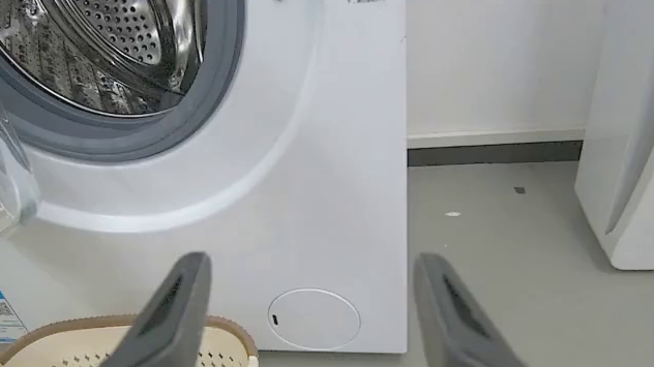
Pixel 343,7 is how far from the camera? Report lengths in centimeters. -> 41
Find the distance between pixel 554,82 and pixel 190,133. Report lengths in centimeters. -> 70
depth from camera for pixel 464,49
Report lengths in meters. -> 0.93
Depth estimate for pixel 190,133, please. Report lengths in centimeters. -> 51
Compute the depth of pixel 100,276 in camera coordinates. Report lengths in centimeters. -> 60
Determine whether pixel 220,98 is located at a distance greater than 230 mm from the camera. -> Yes
